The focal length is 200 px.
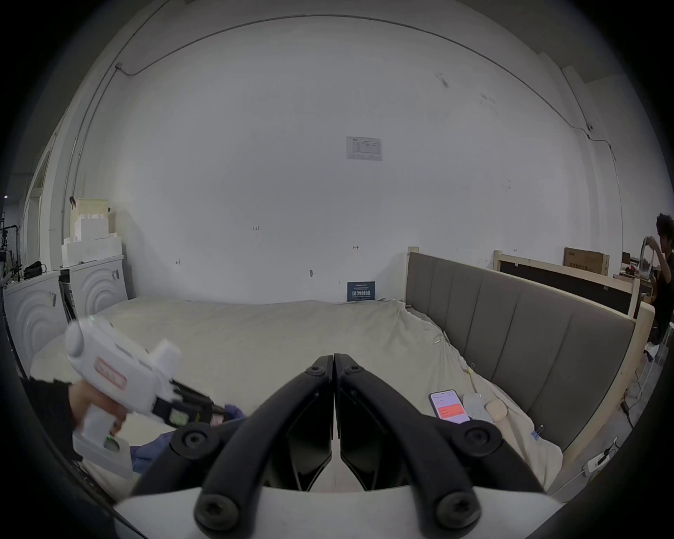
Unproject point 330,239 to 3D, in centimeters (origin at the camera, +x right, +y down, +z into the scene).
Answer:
(-3.9, -18.1, 118.4)

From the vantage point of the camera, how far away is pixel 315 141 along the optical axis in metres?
1.07

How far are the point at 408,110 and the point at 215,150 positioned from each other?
1361 millimetres

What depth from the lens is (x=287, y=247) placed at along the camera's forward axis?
46.23 inches

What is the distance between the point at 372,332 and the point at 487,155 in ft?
5.26

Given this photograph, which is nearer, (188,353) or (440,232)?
(188,353)

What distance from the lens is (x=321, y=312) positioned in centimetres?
101.5

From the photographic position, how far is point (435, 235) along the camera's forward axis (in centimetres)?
121.8

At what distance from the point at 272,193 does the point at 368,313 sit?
0.89m

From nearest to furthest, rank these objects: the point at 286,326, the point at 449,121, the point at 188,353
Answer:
the point at 188,353 < the point at 286,326 < the point at 449,121

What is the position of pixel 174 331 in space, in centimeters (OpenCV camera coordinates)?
(-74.2, 27.9, 68.6)

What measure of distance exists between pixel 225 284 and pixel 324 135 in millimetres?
1149

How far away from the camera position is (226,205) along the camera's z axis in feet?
3.61

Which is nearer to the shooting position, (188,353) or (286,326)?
(188,353)

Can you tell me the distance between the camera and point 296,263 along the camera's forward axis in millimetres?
1193

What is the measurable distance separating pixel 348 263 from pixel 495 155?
5.020 feet

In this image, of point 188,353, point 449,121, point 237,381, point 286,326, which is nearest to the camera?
point 237,381

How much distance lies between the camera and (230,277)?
1.18 meters

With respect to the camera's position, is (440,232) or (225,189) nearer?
(225,189)

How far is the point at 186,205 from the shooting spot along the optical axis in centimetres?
107.1

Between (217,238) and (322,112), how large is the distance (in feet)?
3.50

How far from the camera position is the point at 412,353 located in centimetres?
61.0

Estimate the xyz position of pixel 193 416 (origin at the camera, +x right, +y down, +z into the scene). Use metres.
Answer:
(-0.197, 0.200, 0.175)
